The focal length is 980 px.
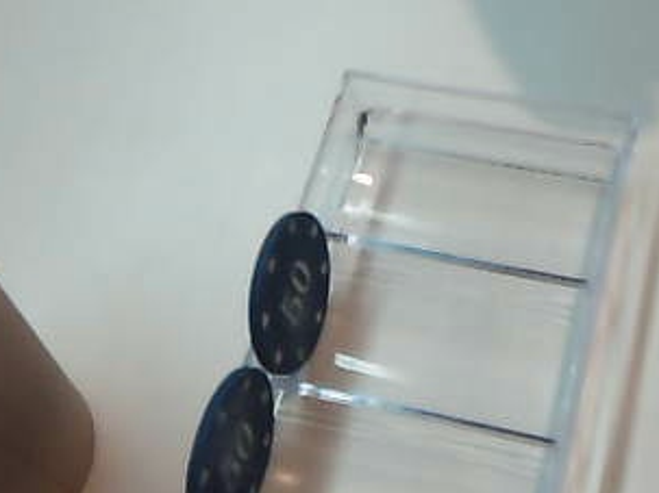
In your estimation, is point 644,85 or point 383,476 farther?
point 644,85

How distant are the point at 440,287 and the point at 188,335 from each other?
0.215 feet

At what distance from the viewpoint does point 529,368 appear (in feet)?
0.77

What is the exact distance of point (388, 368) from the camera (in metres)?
0.24

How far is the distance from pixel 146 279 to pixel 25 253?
0.118 feet

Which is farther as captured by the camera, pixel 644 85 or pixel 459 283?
pixel 644 85

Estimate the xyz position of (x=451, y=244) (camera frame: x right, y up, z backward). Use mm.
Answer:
(32, 1, -254)

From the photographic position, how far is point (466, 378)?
23.5 cm

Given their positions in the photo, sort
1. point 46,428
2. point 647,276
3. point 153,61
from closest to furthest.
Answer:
point 46,428 < point 647,276 < point 153,61

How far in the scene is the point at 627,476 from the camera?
21.8 cm

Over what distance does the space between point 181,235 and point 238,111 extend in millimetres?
42

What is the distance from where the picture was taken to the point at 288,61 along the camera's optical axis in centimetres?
29.3

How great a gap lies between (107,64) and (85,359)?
0.313 ft

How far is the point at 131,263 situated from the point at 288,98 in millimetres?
65

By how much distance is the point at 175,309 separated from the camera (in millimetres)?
259

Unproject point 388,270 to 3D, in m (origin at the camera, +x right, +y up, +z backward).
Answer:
(0.015, -0.006, -0.254)

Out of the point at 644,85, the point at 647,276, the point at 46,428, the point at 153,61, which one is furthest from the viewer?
the point at 153,61

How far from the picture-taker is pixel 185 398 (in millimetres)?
246

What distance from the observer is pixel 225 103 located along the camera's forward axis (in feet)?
0.95

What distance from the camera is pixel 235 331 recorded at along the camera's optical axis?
253mm

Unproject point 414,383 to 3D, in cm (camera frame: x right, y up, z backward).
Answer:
(2.1, -3.3, -23.7)

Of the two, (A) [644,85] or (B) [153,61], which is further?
(B) [153,61]

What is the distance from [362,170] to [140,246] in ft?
0.21
